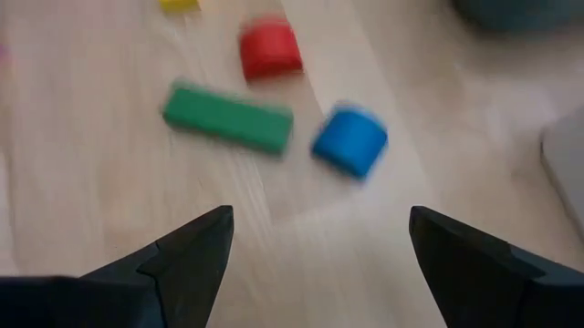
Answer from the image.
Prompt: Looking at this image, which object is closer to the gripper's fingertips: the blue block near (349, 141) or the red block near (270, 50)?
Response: The blue block

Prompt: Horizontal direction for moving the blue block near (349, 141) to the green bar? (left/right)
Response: Left

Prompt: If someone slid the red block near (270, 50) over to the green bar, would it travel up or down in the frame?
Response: Down

